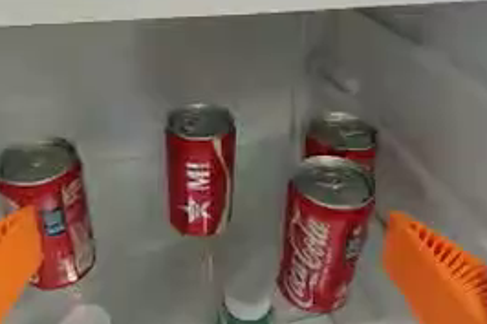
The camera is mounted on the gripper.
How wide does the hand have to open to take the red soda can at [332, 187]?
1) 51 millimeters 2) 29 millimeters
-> 1) 51 millimeters
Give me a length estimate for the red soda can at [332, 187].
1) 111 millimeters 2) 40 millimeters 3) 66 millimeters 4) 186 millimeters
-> 1) 111 millimeters
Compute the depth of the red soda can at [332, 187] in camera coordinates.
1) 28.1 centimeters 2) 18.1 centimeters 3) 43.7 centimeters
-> 1) 28.1 centimeters
